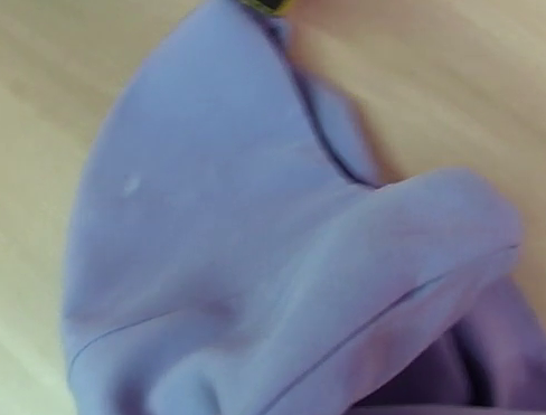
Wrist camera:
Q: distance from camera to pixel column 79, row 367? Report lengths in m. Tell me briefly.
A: Looks like 0.229 m.
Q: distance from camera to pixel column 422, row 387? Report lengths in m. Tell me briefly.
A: Close to 0.228 m.
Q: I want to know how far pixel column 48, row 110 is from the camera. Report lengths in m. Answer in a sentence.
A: It's roughly 0.302 m from the lens.
